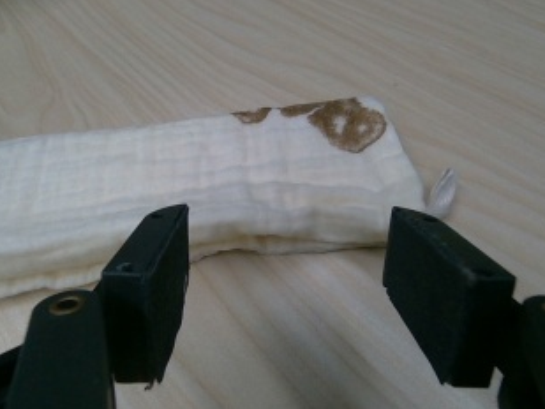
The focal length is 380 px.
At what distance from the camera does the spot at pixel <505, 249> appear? 15.0cm
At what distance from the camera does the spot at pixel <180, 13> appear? 24.7cm
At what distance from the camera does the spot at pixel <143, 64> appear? 21.7cm
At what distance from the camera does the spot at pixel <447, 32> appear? 22.7cm
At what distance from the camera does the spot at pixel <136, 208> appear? 15.7cm
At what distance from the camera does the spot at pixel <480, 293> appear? 6.9cm
